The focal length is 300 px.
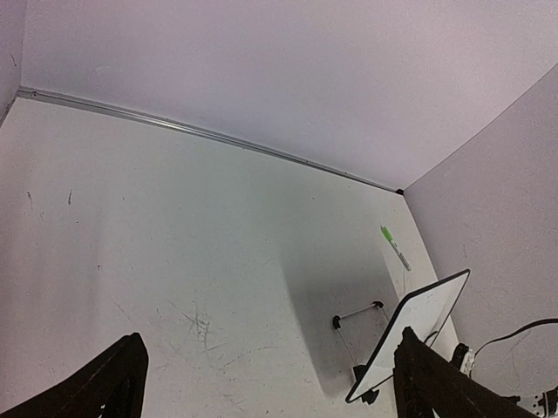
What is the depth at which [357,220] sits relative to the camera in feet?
2.357

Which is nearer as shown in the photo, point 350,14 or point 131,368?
point 131,368

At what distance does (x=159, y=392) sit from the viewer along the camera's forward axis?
0.958ft

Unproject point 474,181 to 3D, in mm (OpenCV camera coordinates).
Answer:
(641, -69, 786)

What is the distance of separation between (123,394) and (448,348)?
0.861m

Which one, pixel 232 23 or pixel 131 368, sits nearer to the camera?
pixel 131 368

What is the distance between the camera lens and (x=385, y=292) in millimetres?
630

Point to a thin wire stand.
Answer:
[357, 312]

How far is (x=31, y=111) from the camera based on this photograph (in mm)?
376

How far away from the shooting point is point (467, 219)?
0.790 metres

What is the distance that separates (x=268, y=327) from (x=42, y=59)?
23.31 inches

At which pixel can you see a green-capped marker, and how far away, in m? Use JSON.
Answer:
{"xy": [394, 246], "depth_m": 0.752}

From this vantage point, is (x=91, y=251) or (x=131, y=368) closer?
(x=131, y=368)

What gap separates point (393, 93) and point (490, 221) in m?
0.501

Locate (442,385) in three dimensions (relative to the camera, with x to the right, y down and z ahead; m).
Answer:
(0.046, 0.049, 0.060)

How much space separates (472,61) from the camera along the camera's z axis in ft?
1.768

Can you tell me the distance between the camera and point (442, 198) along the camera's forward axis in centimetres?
87.6

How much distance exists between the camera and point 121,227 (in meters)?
0.385

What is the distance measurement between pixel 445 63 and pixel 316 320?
611mm
